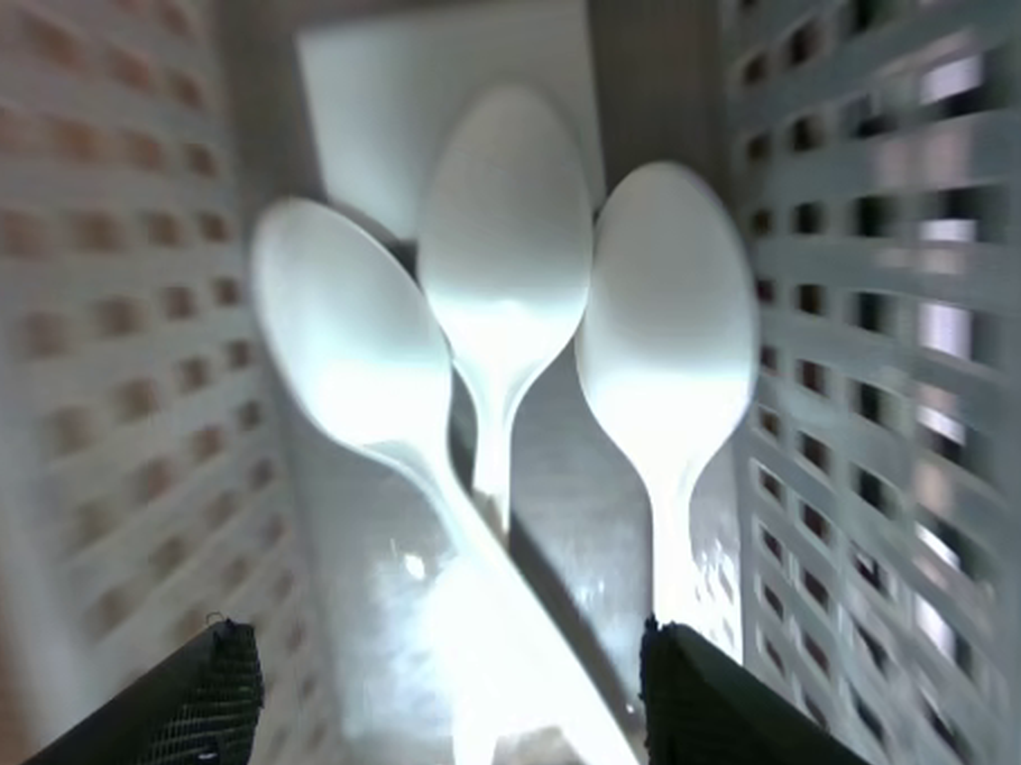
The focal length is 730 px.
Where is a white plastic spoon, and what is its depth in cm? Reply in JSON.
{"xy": [508, 220], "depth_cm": 14.7}
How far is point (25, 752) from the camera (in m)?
0.21
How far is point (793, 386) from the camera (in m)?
0.14
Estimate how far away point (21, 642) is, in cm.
19.8
